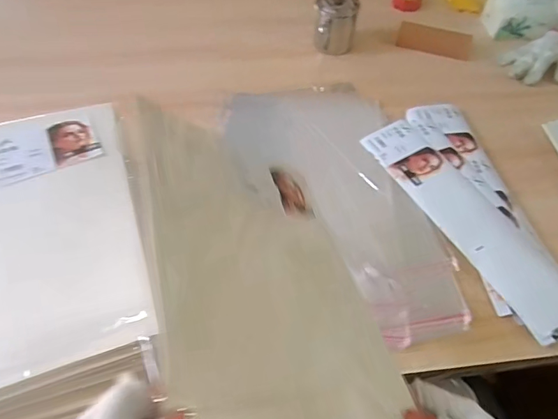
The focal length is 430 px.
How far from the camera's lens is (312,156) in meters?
0.70

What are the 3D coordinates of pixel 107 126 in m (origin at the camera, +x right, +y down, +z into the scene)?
(-0.228, -0.111, 0.575)

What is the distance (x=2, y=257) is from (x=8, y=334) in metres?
0.09

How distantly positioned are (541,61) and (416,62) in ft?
0.76

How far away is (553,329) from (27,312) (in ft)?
1.95

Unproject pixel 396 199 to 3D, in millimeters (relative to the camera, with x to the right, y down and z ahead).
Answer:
(181, -15, 661)

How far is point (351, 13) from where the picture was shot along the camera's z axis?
2.720ft

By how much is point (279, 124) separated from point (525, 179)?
1.352ft

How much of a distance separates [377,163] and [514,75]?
36.9 centimetres

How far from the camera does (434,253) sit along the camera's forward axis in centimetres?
60.3

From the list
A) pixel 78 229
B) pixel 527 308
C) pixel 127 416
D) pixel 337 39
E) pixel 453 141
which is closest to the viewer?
pixel 127 416

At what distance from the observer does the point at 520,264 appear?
579 mm

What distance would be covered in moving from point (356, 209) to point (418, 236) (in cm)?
9.8

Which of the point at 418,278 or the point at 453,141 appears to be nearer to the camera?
the point at 418,278

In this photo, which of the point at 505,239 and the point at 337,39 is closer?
the point at 505,239

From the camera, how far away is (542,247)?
60.4cm

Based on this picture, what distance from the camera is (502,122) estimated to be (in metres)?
0.75

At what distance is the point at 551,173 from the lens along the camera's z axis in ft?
2.26

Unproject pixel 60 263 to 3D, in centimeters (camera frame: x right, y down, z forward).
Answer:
(-22.8, 5.6, 45.6)

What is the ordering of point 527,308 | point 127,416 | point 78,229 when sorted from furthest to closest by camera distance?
point 527,308 > point 78,229 > point 127,416

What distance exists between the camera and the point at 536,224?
2.183 feet

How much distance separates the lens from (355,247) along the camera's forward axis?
61.5 centimetres

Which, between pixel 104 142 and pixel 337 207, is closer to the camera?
pixel 104 142
